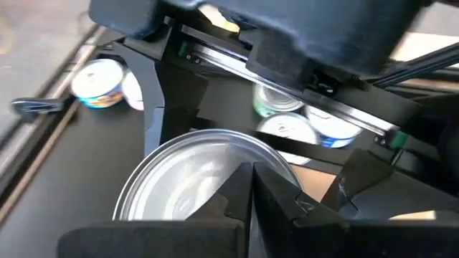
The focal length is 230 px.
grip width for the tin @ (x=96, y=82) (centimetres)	8.1
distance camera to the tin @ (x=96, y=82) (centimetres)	37.7
